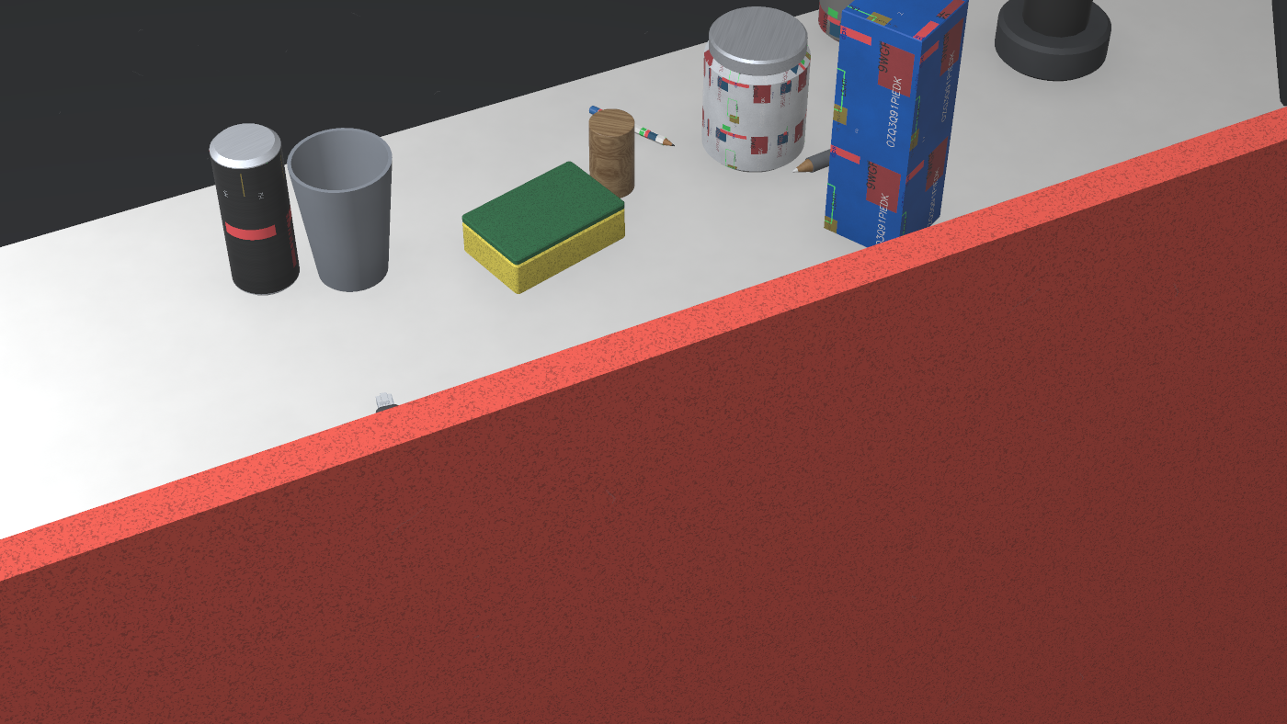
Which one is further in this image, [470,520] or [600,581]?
[600,581]

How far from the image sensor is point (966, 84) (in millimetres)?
1818

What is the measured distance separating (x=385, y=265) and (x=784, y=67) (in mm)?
356

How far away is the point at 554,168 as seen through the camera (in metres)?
1.67

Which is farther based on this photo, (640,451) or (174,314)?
(174,314)

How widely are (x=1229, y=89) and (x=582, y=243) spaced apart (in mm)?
611

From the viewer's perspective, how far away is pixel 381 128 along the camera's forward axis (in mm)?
3079

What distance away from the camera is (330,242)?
1.57 m

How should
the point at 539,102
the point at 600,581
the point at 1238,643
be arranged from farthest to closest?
the point at 539,102, the point at 1238,643, the point at 600,581

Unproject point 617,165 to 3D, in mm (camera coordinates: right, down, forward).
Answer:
(-21, -160, 1677)

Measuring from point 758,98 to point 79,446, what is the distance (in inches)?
23.53

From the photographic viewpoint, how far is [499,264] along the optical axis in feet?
5.29

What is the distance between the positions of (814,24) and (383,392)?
603 mm

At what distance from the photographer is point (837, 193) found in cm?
164.1

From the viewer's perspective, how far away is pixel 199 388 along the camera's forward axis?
1.54 m

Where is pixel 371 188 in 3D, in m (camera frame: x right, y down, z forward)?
(-0.203, -0.130, 1.544)

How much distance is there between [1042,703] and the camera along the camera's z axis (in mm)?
1185
